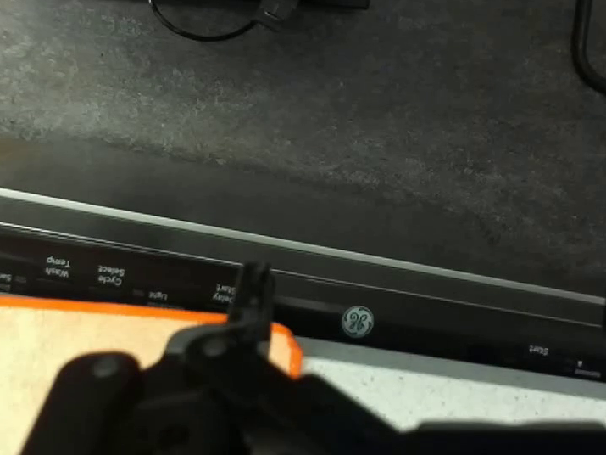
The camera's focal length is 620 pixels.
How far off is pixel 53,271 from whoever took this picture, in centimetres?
about 36.7 cm
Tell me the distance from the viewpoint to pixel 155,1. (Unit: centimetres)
about 112.5 cm
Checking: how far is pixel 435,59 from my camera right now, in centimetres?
about 120.6 cm
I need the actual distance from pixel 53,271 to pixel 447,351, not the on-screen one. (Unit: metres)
about 0.250 m
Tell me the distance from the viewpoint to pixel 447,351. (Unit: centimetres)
about 40.8 cm
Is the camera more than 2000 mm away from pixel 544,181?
no
